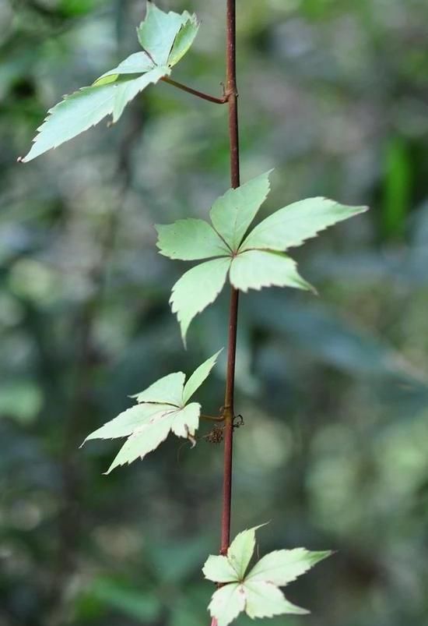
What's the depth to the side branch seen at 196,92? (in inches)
20.1 inches.
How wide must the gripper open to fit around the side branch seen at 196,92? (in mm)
2 millimetres.
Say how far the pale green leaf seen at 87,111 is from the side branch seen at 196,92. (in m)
0.050 metres.
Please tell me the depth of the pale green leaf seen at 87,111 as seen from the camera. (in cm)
53.0 centimetres.
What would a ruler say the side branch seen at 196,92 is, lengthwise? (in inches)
1.1 inches.
